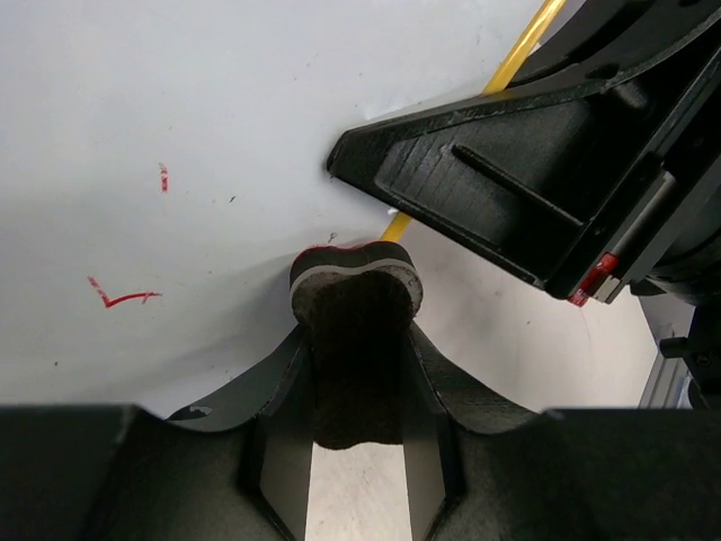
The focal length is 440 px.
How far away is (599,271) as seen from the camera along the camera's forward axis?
0.464 feet

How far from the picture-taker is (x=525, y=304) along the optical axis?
1.161ft

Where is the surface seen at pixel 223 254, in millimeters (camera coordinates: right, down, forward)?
(-37, -6, 118)

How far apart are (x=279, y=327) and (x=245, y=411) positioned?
6.1 cm

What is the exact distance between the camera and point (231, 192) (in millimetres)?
111

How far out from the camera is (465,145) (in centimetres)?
12.0

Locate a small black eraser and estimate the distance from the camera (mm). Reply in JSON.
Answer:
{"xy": [355, 282], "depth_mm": 125}

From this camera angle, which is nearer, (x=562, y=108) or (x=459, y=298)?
(x=562, y=108)

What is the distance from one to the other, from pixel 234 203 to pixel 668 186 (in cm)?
12.7

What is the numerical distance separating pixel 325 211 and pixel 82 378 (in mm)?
80

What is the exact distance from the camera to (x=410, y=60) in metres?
0.11

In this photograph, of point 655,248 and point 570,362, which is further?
point 570,362

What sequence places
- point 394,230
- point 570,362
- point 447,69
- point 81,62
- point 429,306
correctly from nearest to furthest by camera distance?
point 81,62, point 447,69, point 394,230, point 429,306, point 570,362

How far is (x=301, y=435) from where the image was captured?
0.333ft

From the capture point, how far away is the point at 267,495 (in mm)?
67

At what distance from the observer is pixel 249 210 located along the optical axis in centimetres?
11.4

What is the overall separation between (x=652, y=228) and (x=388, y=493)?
7.13 inches

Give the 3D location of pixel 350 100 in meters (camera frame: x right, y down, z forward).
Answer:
(-0.003, -0.044, 0.110)
